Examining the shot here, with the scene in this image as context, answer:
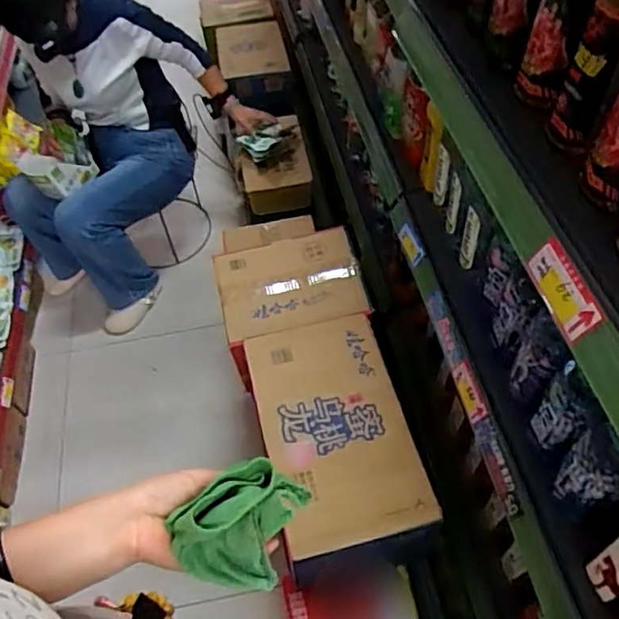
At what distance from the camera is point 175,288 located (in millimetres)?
1829

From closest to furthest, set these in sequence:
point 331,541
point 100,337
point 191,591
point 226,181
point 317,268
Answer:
1. point 331,541
2. point 317,268
3. point 191,591
4. point 100,337
5. point 226,181

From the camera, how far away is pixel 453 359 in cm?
85.6

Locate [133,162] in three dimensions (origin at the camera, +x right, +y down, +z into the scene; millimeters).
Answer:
(-492, -412, 1605)

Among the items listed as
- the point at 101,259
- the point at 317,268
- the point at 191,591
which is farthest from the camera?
the point at 101,259

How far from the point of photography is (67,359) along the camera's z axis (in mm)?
1763

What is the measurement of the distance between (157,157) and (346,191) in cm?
55.4

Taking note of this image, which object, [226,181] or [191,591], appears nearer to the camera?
[191,591]

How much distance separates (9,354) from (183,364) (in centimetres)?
48.9

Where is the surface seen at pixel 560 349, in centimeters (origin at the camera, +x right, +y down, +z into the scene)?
(28.2, 4.5, 65.7)

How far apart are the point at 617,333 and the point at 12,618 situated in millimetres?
436

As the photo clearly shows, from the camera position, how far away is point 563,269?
0.480 metres

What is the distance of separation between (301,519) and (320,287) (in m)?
0.408

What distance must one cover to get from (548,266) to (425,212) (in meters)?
0.521

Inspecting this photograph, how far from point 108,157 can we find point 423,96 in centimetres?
109.9

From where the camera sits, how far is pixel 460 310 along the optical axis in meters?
0.878

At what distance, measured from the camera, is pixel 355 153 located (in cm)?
154.5

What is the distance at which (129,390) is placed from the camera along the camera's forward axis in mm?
1744

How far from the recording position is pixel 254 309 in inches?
41.70

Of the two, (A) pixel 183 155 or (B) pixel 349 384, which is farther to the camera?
(A) pixel 183 155

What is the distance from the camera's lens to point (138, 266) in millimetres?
1681

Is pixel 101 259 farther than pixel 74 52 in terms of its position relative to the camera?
Yes

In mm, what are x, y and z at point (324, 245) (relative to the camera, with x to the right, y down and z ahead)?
(28, -122, 1098)
